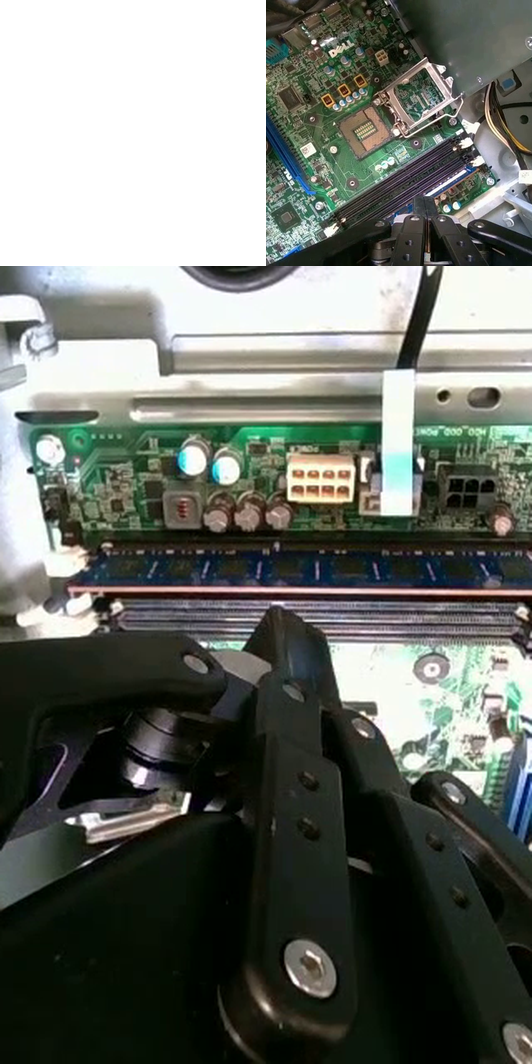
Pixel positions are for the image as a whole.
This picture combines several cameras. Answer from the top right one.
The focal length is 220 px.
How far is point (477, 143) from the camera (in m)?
0.233
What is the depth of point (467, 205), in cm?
23.2
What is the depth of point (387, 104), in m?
0.215
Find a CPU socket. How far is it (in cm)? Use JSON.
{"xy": [366, 130], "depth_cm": 21.8}
